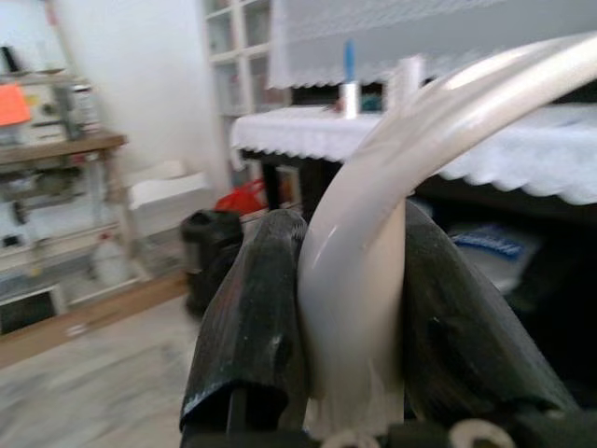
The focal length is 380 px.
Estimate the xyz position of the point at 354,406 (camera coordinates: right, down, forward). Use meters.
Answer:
(0.010, 0.034, 0.068)

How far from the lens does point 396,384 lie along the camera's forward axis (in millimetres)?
68

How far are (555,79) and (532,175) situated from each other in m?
0.730

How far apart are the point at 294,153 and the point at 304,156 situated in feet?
0.150

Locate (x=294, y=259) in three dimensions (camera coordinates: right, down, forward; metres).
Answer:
(-0.001, 0.007, 0.069)

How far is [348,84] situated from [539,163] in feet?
1.726

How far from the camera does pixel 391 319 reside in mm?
65

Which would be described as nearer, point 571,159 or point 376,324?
point 376,324

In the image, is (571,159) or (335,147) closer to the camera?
(571,159)

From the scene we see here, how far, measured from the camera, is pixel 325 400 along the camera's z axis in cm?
6.9

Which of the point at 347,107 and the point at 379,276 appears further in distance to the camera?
the point at 347,107

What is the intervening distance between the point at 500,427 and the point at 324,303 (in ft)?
0.161

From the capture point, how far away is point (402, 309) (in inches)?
2.60

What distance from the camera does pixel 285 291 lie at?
6.4 centimetres

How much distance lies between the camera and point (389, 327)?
0.065m

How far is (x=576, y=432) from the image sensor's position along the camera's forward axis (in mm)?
73

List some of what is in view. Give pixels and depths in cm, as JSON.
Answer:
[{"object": "dustpan handle", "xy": [373, 234], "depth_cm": 5.9}]

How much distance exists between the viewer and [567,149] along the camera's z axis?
0.673 meters
